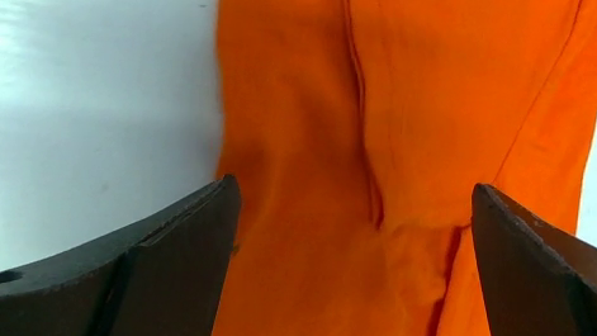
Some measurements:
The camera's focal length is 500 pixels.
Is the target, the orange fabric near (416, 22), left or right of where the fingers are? Right.
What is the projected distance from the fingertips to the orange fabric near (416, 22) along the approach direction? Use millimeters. Around 99 millimeters to go.
